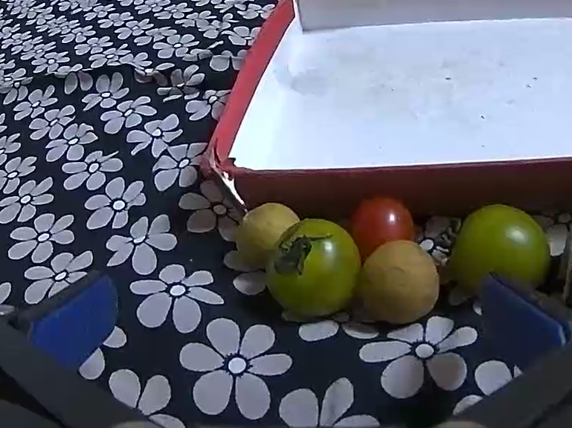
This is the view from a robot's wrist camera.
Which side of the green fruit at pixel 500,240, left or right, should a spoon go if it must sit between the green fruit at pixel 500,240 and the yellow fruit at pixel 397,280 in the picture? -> left
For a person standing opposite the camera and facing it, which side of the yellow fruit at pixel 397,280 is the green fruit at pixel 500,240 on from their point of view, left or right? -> left
